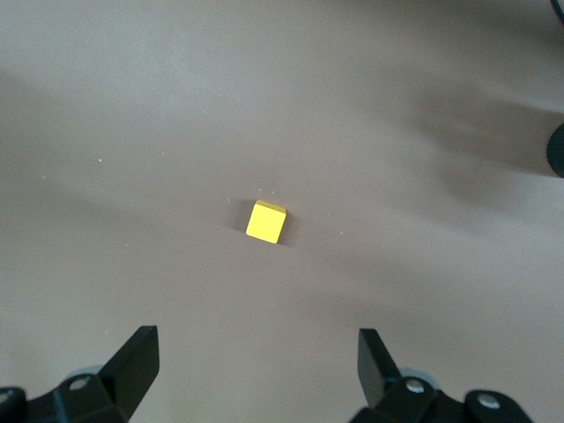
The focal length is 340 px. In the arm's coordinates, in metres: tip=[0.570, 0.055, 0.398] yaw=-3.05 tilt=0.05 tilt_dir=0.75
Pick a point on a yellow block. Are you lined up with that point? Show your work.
Yellow block: pixel (267, 216)
Going straight down, the gripper lands at: (284, 218)
Gap right in the image ≈ -0.025 m
Gap up in the image ≈ 0.003 m
Image right, in the arm's axes = (cos(yaw), sin(yaw)) = (cos(-3.05), sin(-3.05)) = (-0.996, -0.091)
Image up, in the arm's axes = (-sin(yaw), cos(yaw)) = (0.091, -0.996)
Move = gap right × image right + gap up × image up = -0.025 × (-0.996, -0.091) + 0.003 × (0.091, -0.996) = (0.025, -0.001) m
Target = tip + move = (0.570, 0.055) + (0.025, -0.001) = (0.595, 0.054) m
Length of the move = √(0.025² + (-0.001)²) = 0.025 m
Lined up (within 0.02 m)? 0.025 ≥ 0.02, so no
